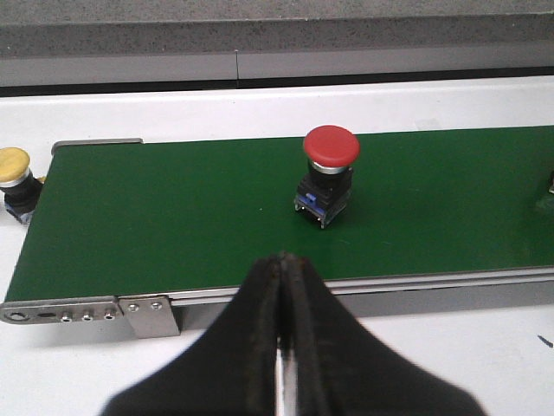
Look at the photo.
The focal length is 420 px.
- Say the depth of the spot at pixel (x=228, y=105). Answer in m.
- 0.52 metres.
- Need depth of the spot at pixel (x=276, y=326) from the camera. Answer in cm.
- 9 centimetres.
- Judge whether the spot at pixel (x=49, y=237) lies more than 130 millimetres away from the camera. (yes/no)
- Yes.
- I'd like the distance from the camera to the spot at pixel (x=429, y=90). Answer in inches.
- 22 inches.
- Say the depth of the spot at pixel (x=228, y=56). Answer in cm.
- 51 centimetres.
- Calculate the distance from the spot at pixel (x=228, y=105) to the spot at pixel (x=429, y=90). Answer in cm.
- 26 centimetres.
